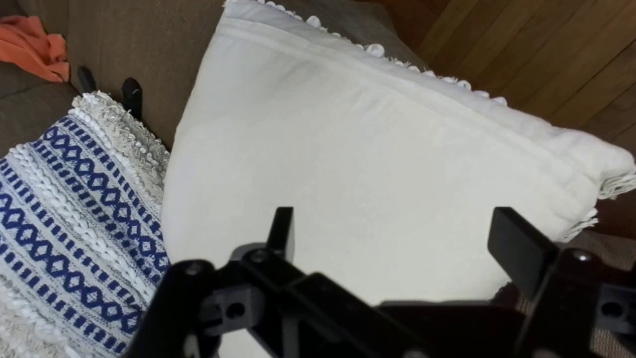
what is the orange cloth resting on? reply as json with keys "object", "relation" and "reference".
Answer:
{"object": "orange cloth", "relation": "on", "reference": "brown couch"}
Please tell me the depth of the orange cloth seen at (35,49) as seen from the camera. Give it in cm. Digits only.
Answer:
104.2
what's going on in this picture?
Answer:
a black gripper is held over a plain white pillow, with a blue and white patterned one beside it on a brown couch and a bit of wooden floor in view.
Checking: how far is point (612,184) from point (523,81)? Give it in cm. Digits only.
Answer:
52.8
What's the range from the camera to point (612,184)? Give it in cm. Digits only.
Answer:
30.7
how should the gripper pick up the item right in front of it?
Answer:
pinch a soft edge or corner and lift gently
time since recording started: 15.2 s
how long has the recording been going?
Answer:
it's been going for 15.2 s.
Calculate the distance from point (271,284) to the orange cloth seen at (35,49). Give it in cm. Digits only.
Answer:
130.2
